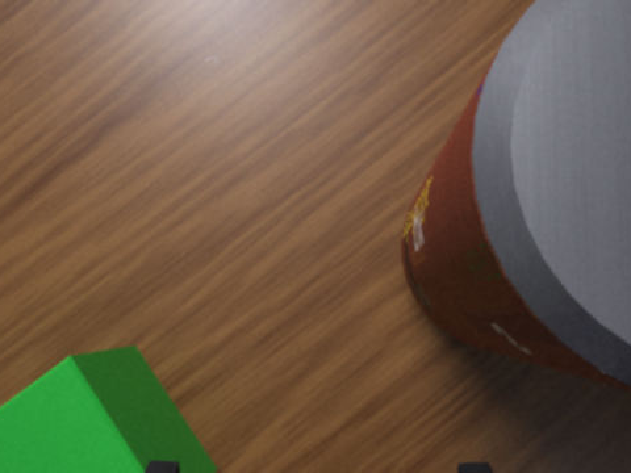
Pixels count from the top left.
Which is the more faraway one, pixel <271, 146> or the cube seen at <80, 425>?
Pixel <271, 146>.

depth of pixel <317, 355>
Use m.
0.195 m.

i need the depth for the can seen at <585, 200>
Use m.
0.075 m.

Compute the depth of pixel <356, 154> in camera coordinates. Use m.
0.203 m.

